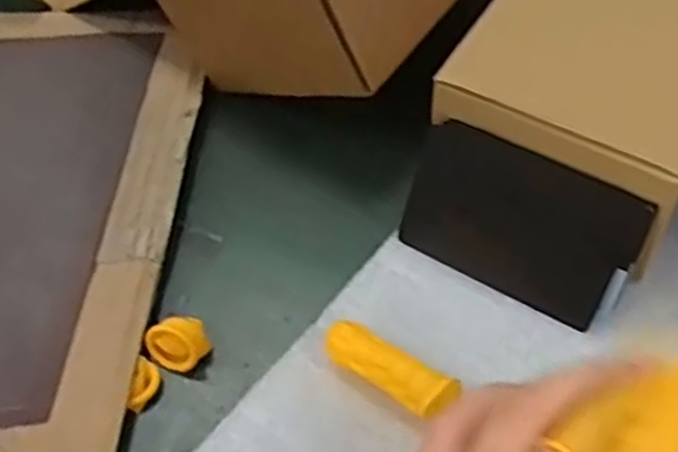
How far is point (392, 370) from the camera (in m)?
0.281
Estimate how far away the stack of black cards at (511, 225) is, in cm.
30.9
